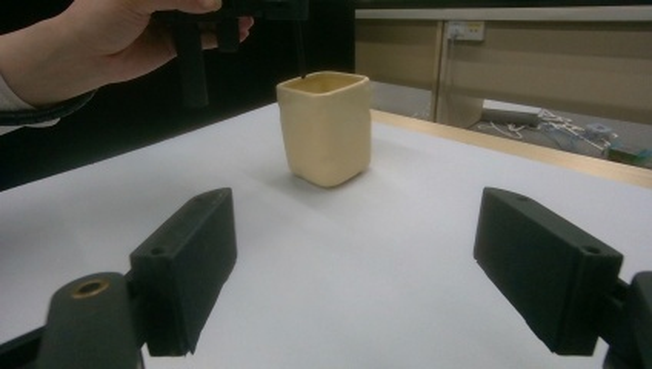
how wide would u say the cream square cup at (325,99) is Around 9.8 cm across.
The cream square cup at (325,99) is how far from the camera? About 32.5 cm from the camera.
